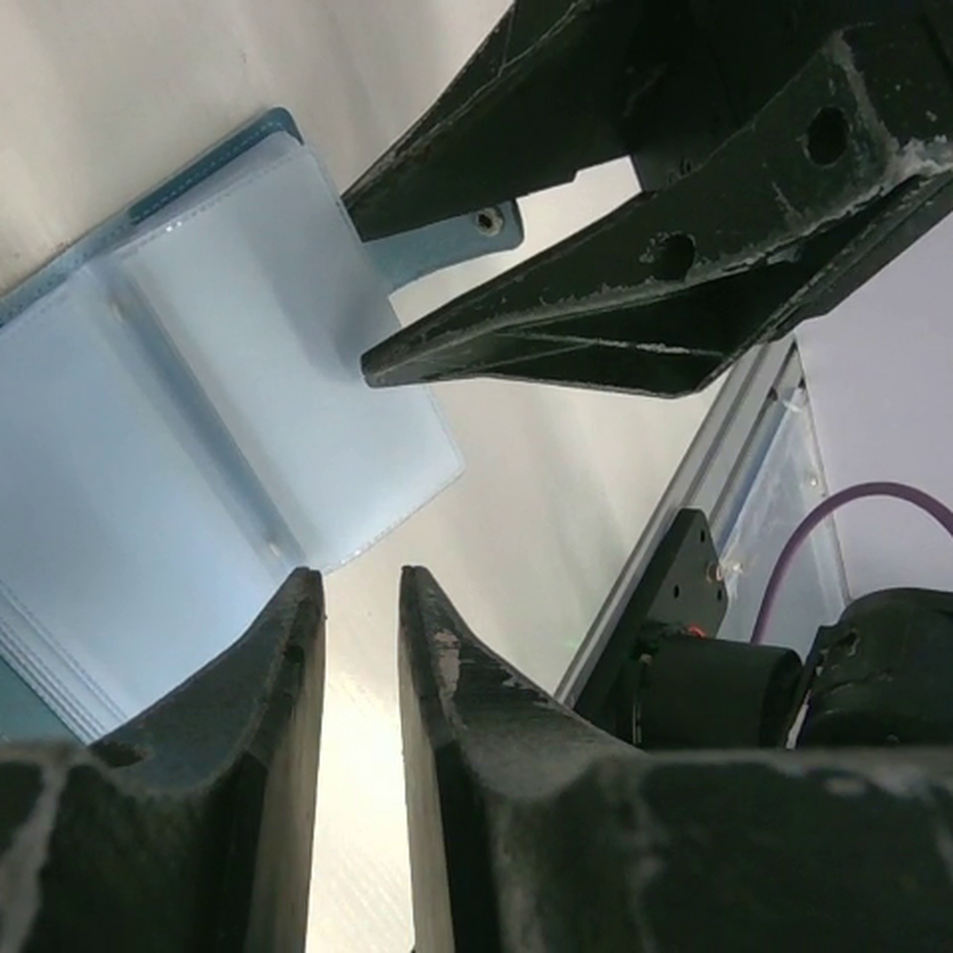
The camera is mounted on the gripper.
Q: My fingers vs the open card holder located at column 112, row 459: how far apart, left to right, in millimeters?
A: 53 mm left
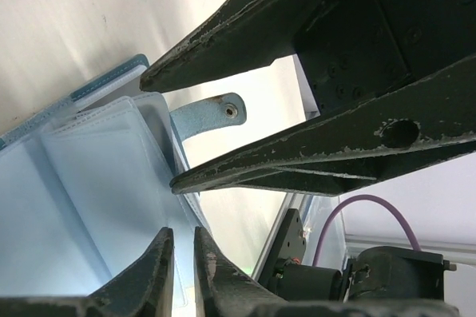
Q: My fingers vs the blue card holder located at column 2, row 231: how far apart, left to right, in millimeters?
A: 71 mm left
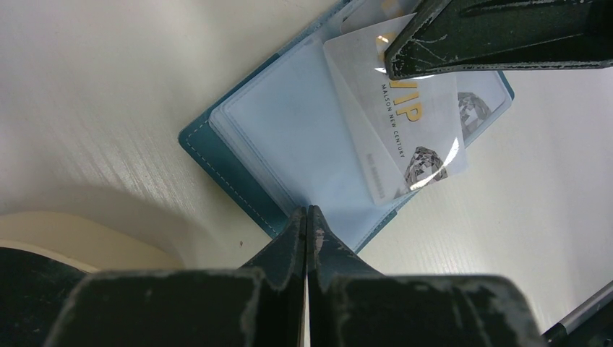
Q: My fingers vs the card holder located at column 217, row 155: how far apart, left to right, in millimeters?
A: 38 mm left
